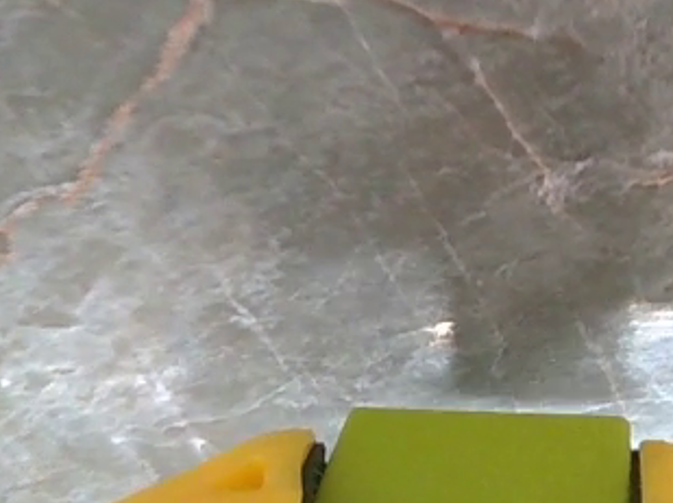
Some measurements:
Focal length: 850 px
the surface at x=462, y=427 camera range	9.1 centimeters
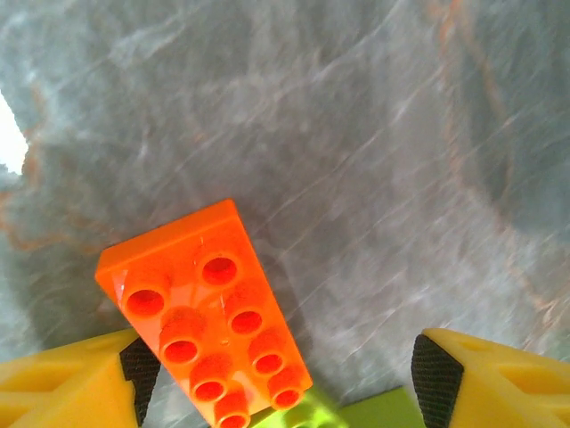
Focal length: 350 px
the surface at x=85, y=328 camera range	8.5 centimeters
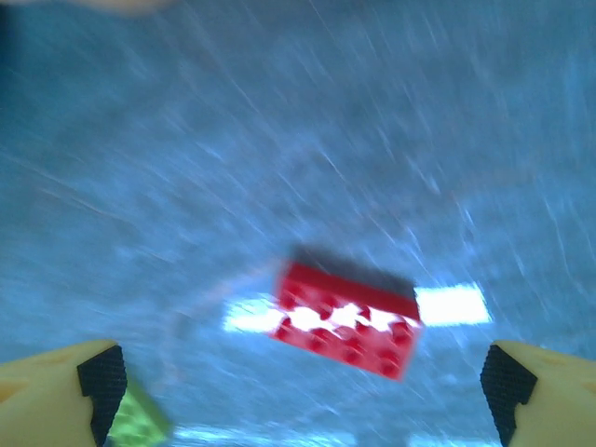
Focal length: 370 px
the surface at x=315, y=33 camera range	14.8 centimeters
